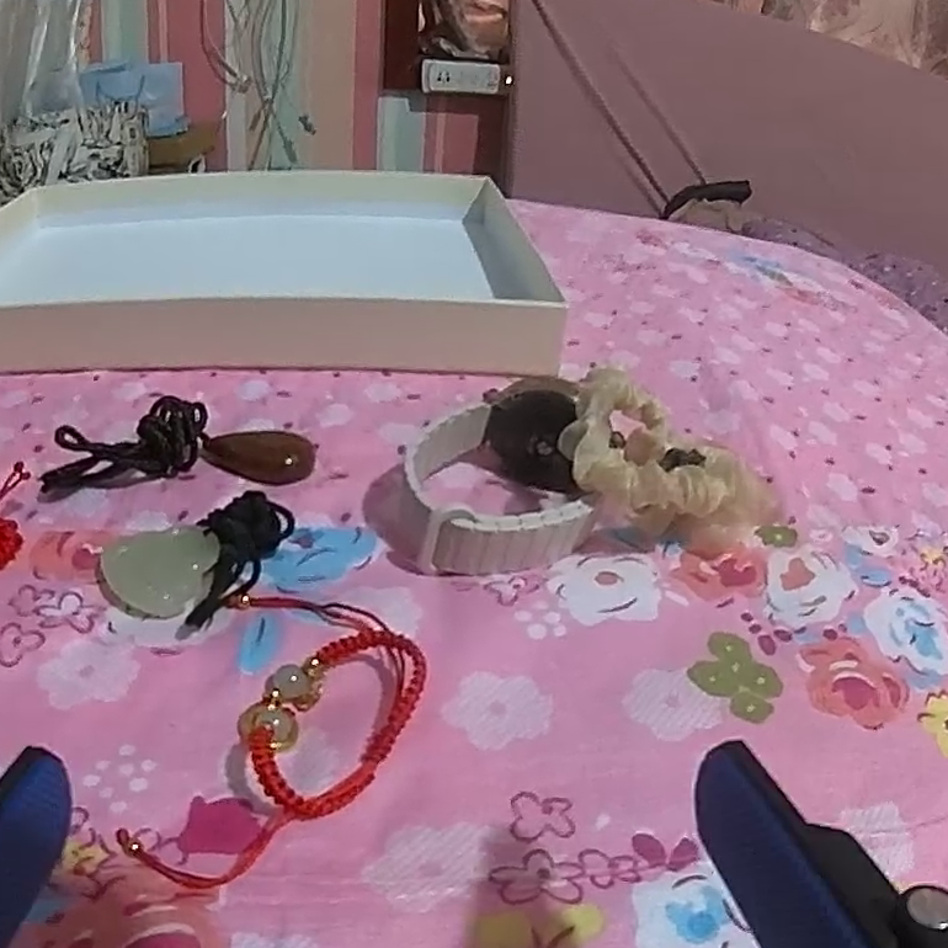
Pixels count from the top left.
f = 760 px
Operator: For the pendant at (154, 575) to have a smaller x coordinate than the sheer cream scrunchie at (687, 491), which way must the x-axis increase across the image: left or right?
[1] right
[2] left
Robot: [1] right
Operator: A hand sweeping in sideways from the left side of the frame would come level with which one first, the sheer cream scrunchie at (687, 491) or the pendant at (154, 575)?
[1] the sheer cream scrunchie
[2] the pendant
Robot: [2] the pendant
